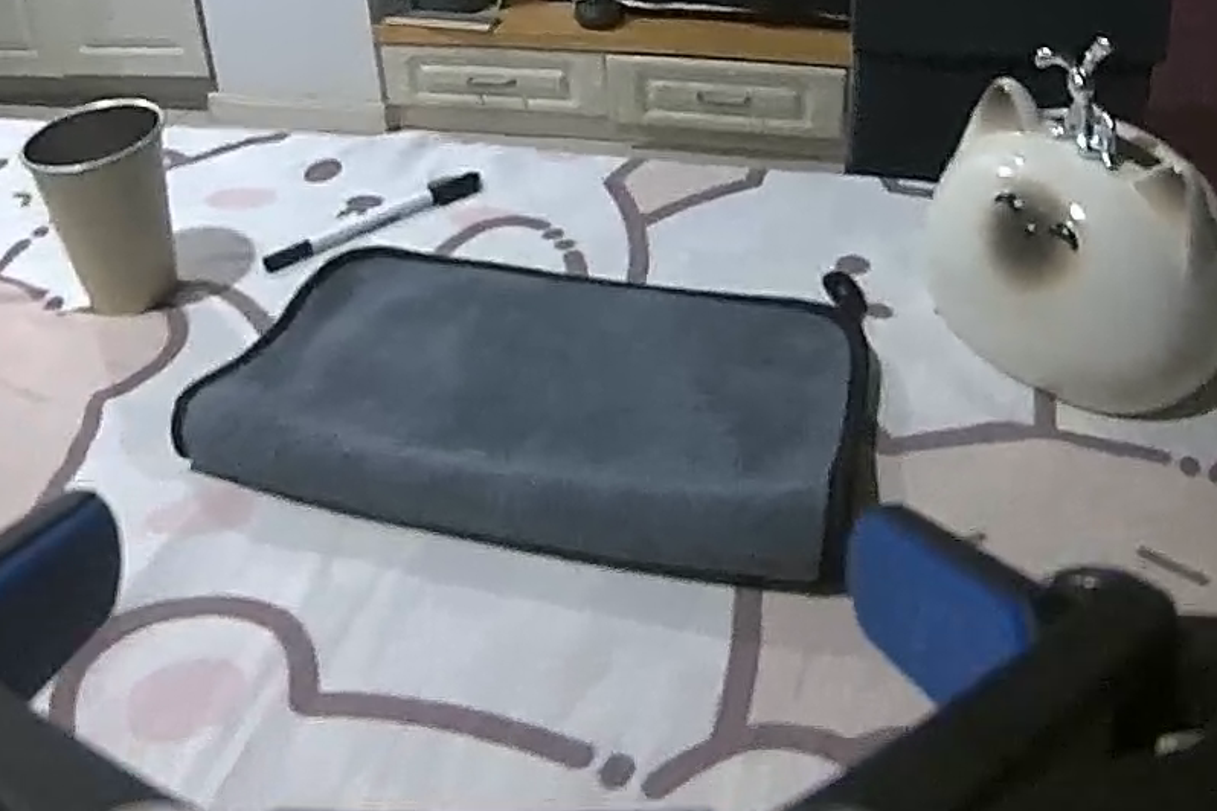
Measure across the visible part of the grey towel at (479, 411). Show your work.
Physical span: about 31.0 cm
Opposite edges: (183, 393), (870, 435)
Span in pixels = sqrt((870 - 183)^2 + (435 - 393)^2) = 688 px
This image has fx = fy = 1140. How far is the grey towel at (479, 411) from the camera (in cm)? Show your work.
Distance from the camera = focal length * physical span / span in pixels = 1140 * 31.0 / 688 = 51.4 cm
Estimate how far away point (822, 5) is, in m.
2.157
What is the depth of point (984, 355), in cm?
52.8
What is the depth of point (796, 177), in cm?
69.8
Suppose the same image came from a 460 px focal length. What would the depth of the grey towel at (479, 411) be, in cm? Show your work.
Distance from the camera = focal length * physical span / span in pixels = 460 * 31.0 / 688 = 20.7 cm
